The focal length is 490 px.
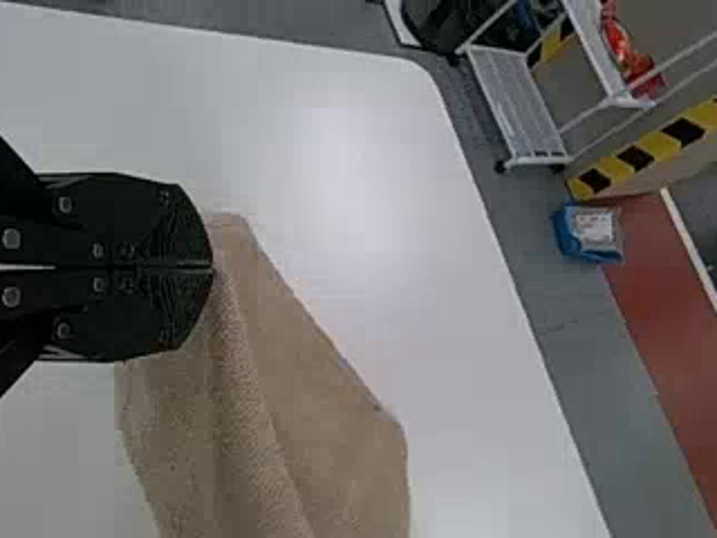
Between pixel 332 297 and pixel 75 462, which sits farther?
pixel 332 297

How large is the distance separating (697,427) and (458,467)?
2.19m

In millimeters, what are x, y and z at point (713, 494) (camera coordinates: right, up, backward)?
(1449, -920, -1915)

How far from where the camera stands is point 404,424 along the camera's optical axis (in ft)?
1.28

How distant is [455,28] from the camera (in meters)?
2.12

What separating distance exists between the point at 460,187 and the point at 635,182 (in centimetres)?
208.0

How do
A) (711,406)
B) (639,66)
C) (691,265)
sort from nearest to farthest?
(639,66) < (711,406) < (691,265)

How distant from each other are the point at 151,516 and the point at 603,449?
179.4 centimetres

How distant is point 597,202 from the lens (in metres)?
2.25

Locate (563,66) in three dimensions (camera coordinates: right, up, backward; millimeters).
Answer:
(898, 888, -2078)

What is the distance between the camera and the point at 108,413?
0.29 metres

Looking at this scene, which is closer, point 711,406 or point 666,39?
point 666,39

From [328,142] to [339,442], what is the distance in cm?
26.6

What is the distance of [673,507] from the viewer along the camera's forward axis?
1.76m

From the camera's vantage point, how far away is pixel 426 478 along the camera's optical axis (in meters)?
0.38

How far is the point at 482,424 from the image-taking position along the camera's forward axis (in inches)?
16.79

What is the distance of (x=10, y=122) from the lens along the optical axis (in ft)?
1.07

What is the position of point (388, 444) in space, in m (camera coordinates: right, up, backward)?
(0.023, -0.132, -0.364)

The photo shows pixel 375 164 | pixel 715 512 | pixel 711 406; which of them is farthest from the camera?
pixel 711 406

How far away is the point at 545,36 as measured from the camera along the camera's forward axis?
212.9 centimetres

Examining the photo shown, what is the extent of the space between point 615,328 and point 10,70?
83.57 inches

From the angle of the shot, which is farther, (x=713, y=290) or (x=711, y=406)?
(x=713, y=290)

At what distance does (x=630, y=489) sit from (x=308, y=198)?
6.014 feet
